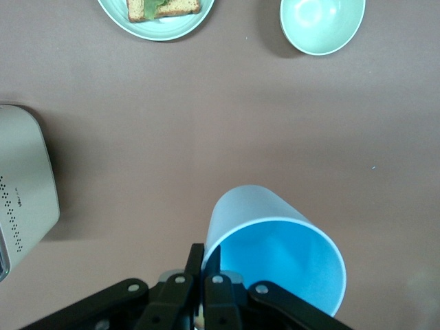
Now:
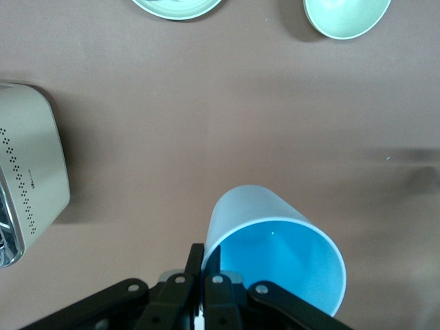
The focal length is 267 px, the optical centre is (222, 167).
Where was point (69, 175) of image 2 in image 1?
[58, 192]
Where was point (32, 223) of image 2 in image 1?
[19, 241]
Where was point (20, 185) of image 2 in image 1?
[7, 203]
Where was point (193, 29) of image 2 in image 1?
[176, 49]
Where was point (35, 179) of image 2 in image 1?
[22, 196]
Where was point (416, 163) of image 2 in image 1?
[401, 172]
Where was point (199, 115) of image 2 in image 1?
[185, 130]
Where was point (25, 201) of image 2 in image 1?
[12, 219]
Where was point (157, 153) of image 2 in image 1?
[145, 169]
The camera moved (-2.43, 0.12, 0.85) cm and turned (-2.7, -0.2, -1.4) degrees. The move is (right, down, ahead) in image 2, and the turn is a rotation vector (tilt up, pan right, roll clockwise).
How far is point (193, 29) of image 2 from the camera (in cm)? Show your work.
In image 1: (176, 49)
Lens distortion: small
Corrected for the turn = (176, 49) rotated by (2.7, 0.2, 1.4) degrees = (179, 33)
Disparity in x = 179 − 193 = -14 px
Pixels from centre = 179 − 222 = -43 px
Depth = (focal length × move right − pixels from centre × move ahead) ÷ disparity = (267 × (-2.43) − (-43) × 0.85) ÷ (-14) = (-648.81 − (-36.55)) ÷ (-14) = -612.26 ÷ (-14) = 43.7 cm
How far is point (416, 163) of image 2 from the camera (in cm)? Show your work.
In image 1: (401, 172)
Lens distortion: small
Corrected for the turn = (401, 172) rotated by (2.7, 0.2, 1.4) degrees = (402, 164)
Disparity in x = 402 − 416 = -14 px
Pixels from centre = 402 − 222 = 180 px
Depth = (focal length × move right − pixels from centre × move ahead) ÷ disparity = (267 × (-2.43) − 180 × 0.85) ÷ (-14) = (-648.81 − 153) ÷ (-14) = -801.81 ÷ (-14) = 57.3 cm
